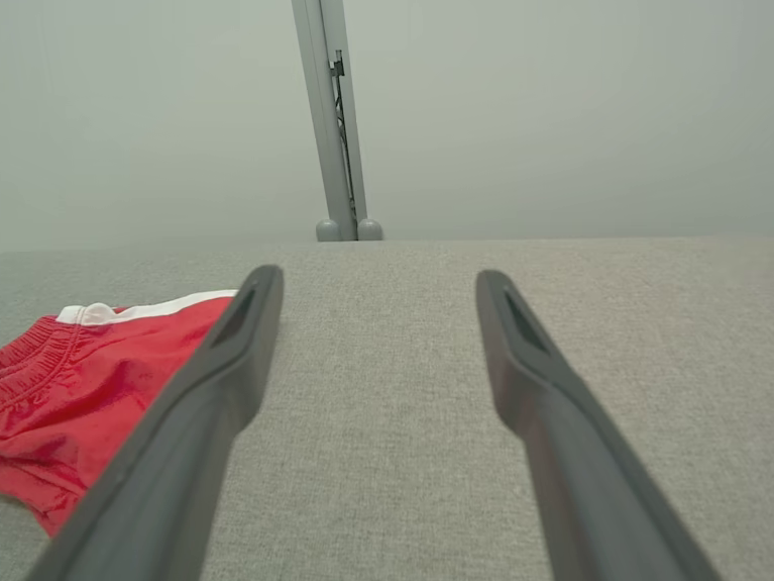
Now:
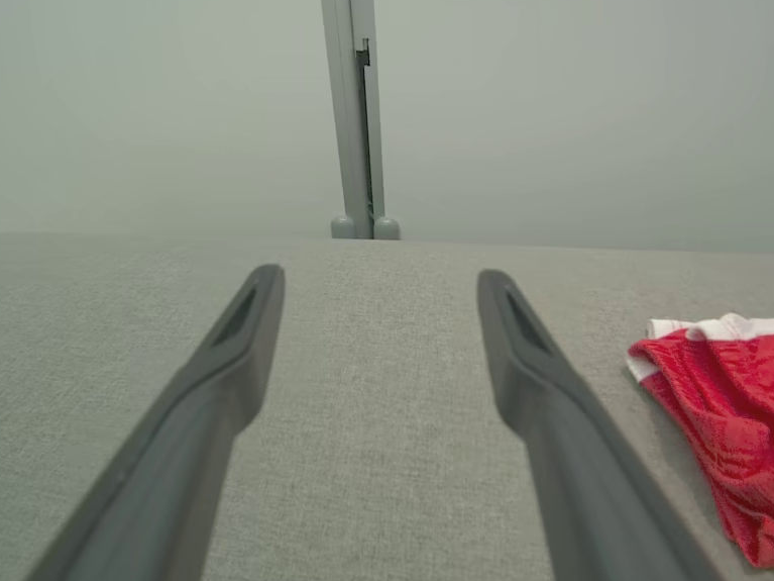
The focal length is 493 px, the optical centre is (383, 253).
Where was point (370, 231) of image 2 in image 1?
[354, 233]
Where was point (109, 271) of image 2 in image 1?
[105, 283]
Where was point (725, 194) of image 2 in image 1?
[687, 180]
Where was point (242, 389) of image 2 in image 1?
on the gripper
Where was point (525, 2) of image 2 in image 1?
[487, 9]
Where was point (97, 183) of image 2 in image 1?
[87, 200]
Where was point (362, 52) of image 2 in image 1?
[336, 62]
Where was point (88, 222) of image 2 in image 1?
[80, 239]
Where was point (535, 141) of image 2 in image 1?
[505, 140]
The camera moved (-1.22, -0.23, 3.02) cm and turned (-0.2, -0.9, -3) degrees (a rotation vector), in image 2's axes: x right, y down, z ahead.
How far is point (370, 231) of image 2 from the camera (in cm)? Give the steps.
Same point in image 1: (354, 233)
Lens distortion: small
With the camera's turn undone = (354, 233) rotated by (0.2, 0.9, 3) degrees = (363, 230)
Parallax in x = 363 − 370 = -7 px, too small to triangulate
Depth ≈ 78.6 cm
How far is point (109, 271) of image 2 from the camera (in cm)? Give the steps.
Same point in image 1: (105, 283)
Lens distortion: small
With the camera's turn undone = (105, 283) rotated by (0.2, 0.9, 3) degrees = (114, 267)
Parallax in x = 114 − 109 = 5 px, too small to triangulate
Depth ≈ 43.1 cm
